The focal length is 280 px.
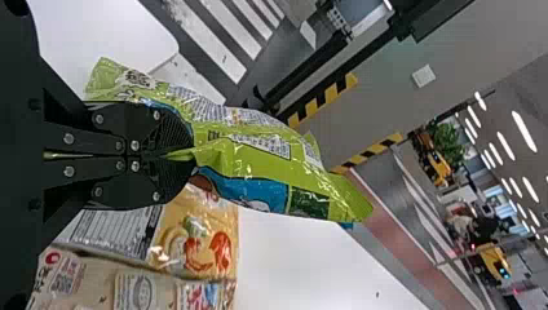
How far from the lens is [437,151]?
9.065 meters

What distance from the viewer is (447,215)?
848.4cm

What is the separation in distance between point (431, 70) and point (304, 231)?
1.864 meters

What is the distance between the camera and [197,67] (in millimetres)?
2021

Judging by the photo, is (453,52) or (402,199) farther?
(402,199)

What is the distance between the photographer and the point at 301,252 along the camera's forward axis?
1.781 feet

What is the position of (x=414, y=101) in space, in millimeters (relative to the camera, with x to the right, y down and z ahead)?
(1016, -393, 2093)

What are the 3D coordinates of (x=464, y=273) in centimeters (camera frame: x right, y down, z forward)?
(420.5, 270.2, 628.3)

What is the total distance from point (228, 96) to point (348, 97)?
917mm

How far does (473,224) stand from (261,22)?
26.752 feet

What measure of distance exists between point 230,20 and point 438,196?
844.9 cm

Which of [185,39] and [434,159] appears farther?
[434,159]

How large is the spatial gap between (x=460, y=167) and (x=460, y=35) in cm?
886.3

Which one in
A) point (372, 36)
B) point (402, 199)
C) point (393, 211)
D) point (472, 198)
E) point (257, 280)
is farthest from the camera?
point (472, 198)

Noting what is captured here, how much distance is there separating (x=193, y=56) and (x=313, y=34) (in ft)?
20.091

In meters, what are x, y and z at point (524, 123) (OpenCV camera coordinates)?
(5.680, -0.706, 6.435)

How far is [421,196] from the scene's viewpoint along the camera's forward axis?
7180 mm

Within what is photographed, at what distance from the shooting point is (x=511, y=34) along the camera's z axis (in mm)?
1788

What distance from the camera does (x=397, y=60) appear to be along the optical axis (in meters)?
1.955

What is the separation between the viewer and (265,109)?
7.598ft

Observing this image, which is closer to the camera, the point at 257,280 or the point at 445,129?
the point at 257,280

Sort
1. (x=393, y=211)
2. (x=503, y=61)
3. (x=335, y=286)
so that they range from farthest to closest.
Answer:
(x=393, y=211) > (x=503, y=61) > (x=335, y=286)

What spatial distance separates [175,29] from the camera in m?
2.064
